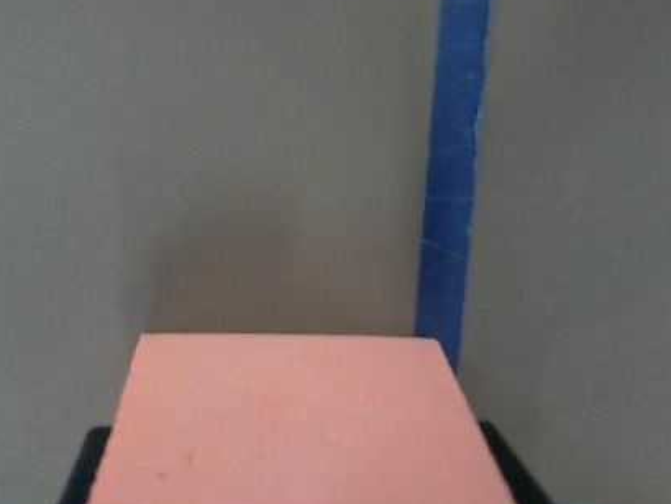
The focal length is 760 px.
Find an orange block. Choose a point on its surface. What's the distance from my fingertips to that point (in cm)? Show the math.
Where the fingertips would meet: pixel (287, 461), depth: about 16.0 cm
Orange block: pixel (269, 455), depth: about 11.2 cm
Ahead = object depth - fingertip depth = 11.2 - 16.0 = -4.8 cm
Right of the fingertips: about -0.6 cm
Down from the fingertips: about -1.8 cm
Straight-line distance = sqrt(ahead^2 + right^2 + down^2) = sqrt((-4.8)^2 + (-0.6)^2 + (-1.8)^2) = 5.2 cm
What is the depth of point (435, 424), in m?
0.121
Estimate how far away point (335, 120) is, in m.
0.149
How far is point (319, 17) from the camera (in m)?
0.145
